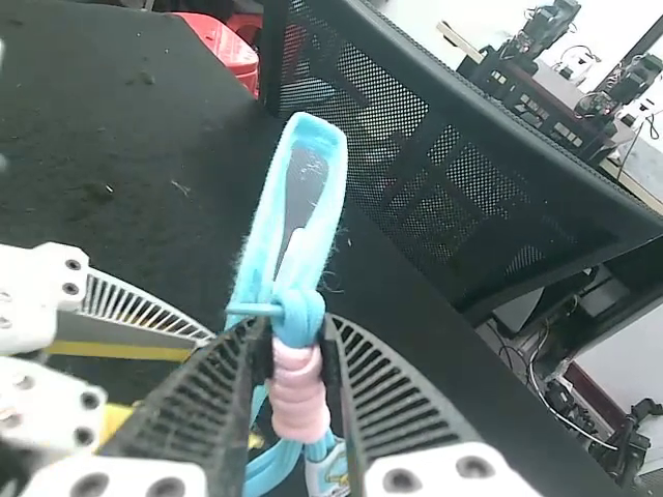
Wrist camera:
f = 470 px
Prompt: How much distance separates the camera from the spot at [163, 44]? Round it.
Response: 0.60 metres

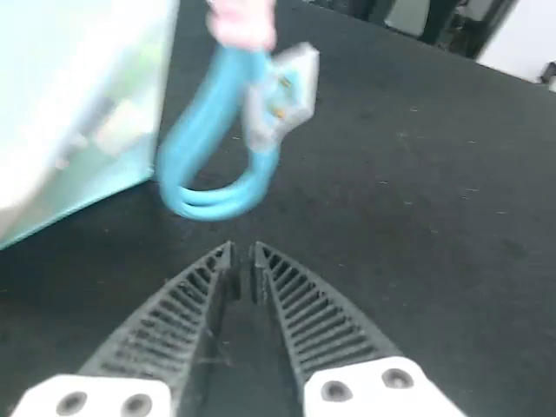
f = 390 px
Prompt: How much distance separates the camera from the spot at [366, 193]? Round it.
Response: 0.27 metres

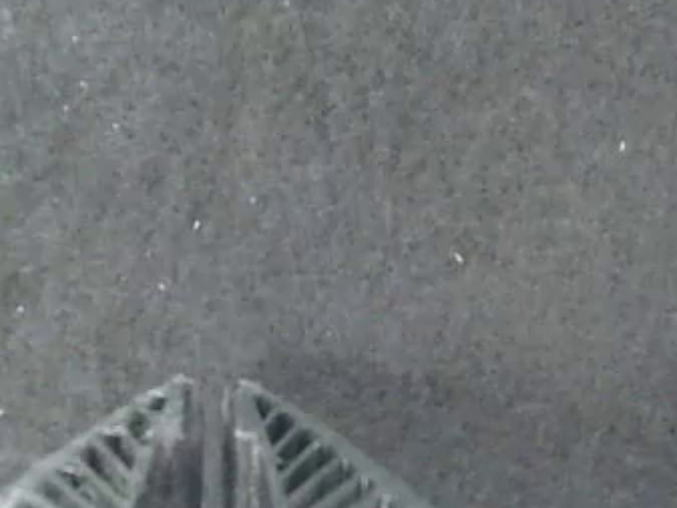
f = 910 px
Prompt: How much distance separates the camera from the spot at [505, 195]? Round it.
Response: 0.15 metres

